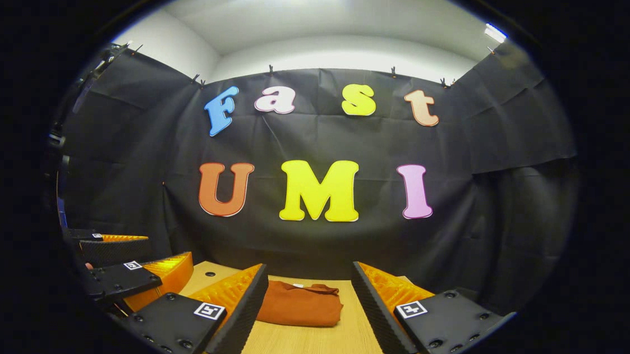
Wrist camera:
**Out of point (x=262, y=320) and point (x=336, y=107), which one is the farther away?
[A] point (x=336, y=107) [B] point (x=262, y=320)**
[A]

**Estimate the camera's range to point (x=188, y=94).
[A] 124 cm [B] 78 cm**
[B]

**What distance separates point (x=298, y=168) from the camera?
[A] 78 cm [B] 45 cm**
[A]

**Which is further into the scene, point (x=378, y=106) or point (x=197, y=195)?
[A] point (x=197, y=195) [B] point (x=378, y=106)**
[B]

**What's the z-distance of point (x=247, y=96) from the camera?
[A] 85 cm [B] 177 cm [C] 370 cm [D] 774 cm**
[A]

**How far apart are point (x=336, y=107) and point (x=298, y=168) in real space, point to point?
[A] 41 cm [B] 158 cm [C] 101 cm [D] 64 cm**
[A]

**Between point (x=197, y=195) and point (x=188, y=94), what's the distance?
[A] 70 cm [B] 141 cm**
[A]

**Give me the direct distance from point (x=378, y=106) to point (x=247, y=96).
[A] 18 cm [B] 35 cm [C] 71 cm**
[C]

